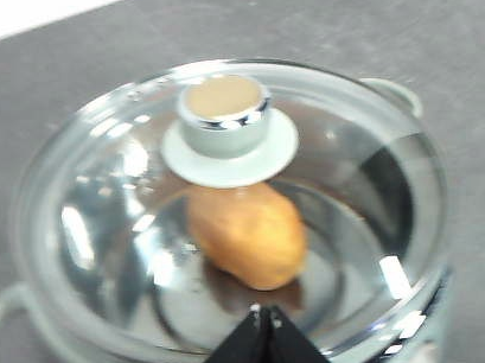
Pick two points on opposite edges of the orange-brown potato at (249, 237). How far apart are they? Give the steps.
Physical size ~ 7.3 cm
Edge pixels: (194, 240), (306, 234)
Size in pixels = sqrt((306 - 194)**2 + (240 - 234)**2) = 112 px
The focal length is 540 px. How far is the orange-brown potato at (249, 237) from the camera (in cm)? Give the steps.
Depth = focal length * physical size / size in pixels = 540 * 7.3 / 112 = 35.2 cm
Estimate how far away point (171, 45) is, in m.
0.67
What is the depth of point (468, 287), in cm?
40.5
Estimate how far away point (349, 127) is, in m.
0.36
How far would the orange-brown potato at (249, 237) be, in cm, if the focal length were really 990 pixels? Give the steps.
Depth = focal length * physical size / size in pixels = 990 * 7.3 / 112 = 64.5 cm
